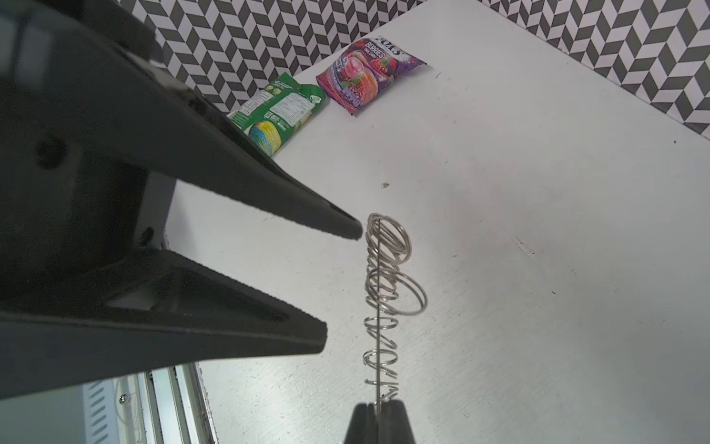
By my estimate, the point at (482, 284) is 15in from the camera.
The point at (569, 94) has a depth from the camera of 19in.
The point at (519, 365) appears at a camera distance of 13in.
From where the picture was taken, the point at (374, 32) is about 26in away.
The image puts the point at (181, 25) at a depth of 20in.
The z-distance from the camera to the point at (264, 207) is 4in.
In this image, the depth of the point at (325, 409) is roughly 13in.
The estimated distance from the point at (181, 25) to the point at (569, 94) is 24in.
